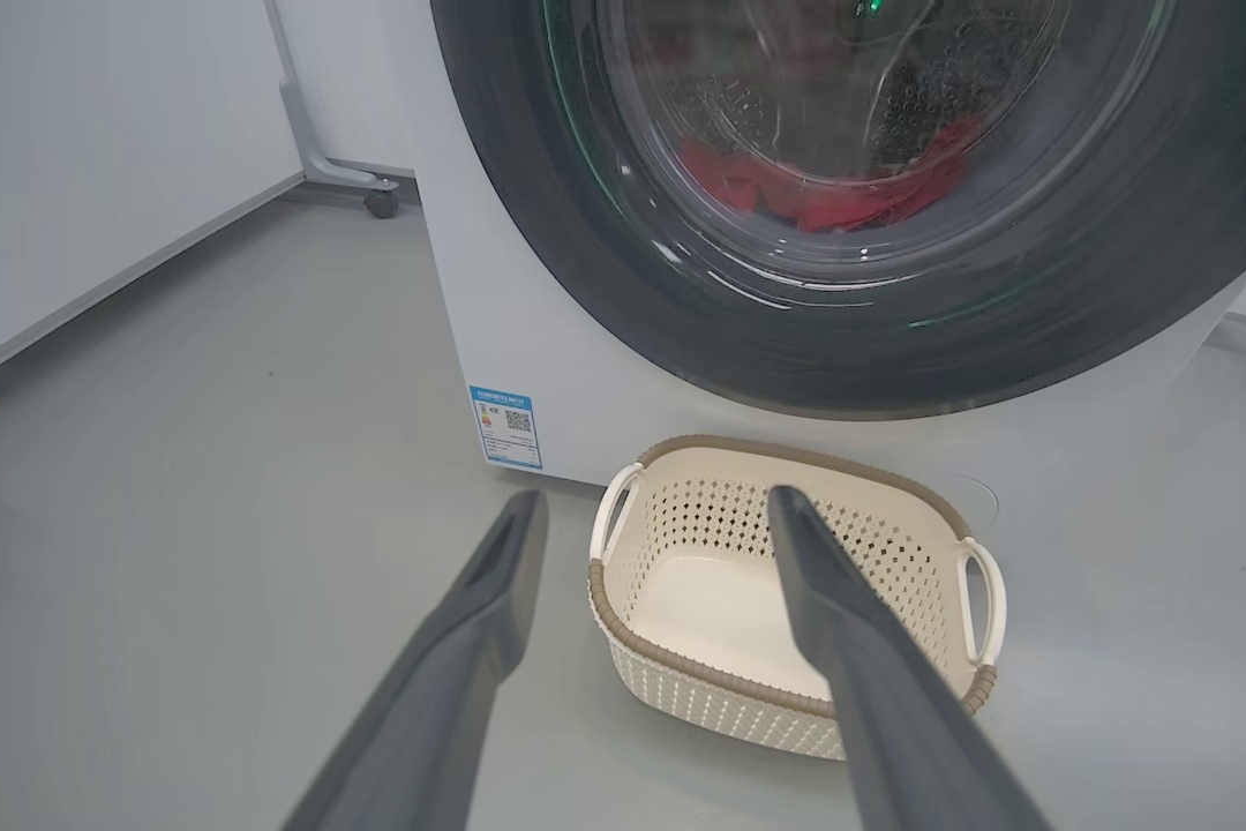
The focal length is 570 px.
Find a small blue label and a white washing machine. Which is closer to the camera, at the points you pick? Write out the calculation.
Small blue label: at (502, 411), depth ≈ 58.7 cm
White washing machine: at (861, 229), depth ≈ 40.1 cm
Compare the depths: 40.1 < 58.7
Closer to the camera: white washing machine
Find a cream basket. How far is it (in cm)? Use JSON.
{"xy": [681, 573], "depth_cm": 55.4}
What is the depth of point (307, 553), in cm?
53.9
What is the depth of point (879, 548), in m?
0.514
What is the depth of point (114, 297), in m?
0.834
